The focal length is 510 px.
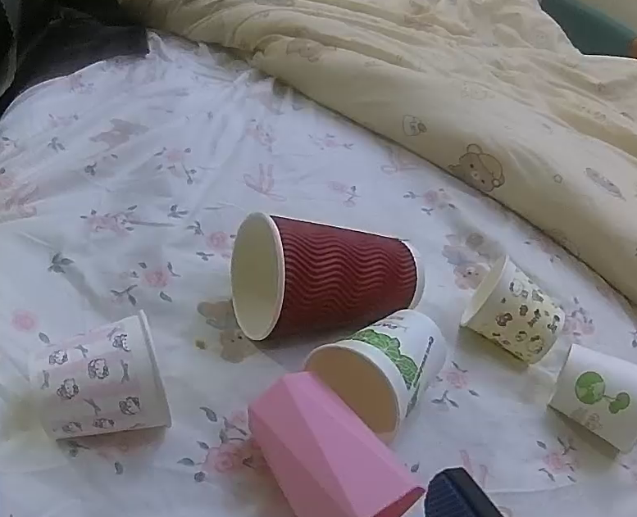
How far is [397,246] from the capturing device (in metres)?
0.381

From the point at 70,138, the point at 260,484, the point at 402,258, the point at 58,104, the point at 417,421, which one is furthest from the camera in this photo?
the point at 58,104

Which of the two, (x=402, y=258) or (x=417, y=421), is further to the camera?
(x=402, y=258)

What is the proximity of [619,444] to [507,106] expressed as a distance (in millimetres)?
431

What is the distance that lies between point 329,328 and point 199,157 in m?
0.240

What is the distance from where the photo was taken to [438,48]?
792 mm

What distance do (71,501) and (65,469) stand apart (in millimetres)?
20

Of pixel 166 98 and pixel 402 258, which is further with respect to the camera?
pixel 166 98

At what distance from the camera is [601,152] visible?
61.7 cm

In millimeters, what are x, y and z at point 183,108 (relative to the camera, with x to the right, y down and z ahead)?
(-158, -187, 585)

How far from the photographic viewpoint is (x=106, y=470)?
0.248 meters

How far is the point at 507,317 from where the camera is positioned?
0.378 m

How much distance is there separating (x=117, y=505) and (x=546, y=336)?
0.333 m

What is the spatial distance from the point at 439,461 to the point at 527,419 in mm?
96

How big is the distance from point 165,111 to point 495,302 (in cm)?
42.7

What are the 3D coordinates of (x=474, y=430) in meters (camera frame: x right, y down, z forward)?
(0.115, 0.117, 0.334)

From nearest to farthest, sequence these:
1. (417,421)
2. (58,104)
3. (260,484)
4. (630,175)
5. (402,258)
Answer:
(260,484) < (417,421) < (402,258) < (58,104) < (630,175)

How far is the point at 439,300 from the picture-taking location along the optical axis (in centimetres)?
43.6

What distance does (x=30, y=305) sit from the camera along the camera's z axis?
311 mm

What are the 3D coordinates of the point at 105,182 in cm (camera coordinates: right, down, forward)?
(-19.4, -7.5, 43.8)

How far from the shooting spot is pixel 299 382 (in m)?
0.275

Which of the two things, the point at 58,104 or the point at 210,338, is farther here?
the point at 58,104

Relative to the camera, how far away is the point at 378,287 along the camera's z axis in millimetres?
358
